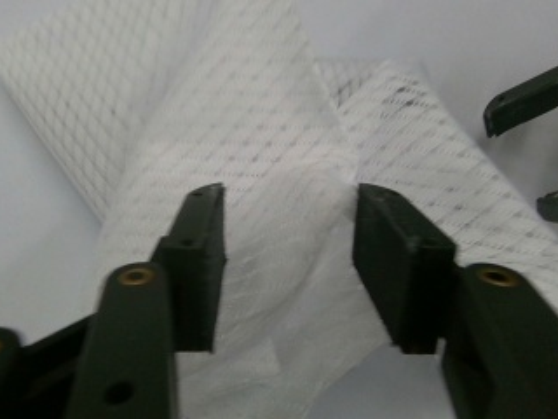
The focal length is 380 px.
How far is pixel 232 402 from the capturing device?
14.2cm

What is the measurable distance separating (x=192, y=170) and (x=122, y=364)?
0.439 ft

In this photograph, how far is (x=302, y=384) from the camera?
0.15 metres

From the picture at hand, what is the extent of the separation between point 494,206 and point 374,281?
134 mm

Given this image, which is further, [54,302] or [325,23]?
[325,23]

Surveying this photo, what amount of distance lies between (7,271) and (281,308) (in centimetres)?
11.1

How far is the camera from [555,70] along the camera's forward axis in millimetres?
199

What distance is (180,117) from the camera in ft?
0.61

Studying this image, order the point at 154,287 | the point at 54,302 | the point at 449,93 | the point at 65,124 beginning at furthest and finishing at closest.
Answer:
the point at 449,93 > the point at 65,124 > the point at 54,302 > the point at 154,287

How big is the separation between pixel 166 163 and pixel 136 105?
0.04 m

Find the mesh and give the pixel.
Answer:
(276, 201)

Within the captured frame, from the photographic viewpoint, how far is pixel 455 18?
28.6 centimetres

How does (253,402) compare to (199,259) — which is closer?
(199,259)

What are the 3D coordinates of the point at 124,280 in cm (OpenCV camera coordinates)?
(-2.9, 1.3, 7.0)

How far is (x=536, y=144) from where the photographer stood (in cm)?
24.7

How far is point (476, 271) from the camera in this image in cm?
7.5

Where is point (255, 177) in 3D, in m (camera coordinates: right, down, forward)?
(-0.012, -0.015, 0.180)

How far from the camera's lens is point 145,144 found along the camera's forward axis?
0.18 metres
